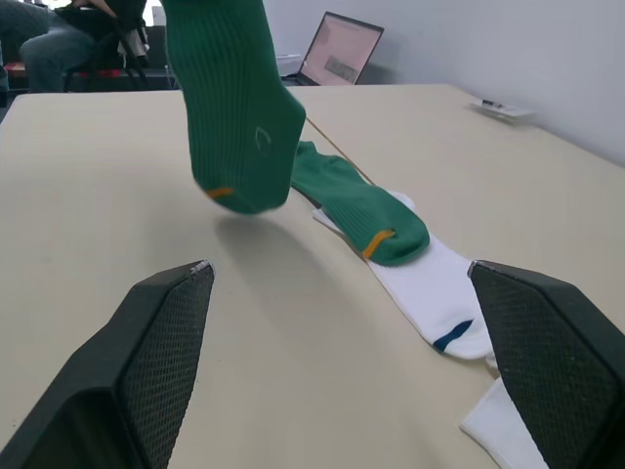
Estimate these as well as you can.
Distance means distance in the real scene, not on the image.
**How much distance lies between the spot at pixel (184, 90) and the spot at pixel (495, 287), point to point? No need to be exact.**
Approx. 9 inches

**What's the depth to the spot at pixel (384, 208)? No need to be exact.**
Approx. 14 inches

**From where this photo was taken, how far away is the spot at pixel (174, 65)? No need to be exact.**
Approx. 9 inches

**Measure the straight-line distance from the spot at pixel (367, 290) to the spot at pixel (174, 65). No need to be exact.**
Approx. 8 inches

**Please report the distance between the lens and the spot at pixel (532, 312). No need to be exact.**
Approx. 3 inches

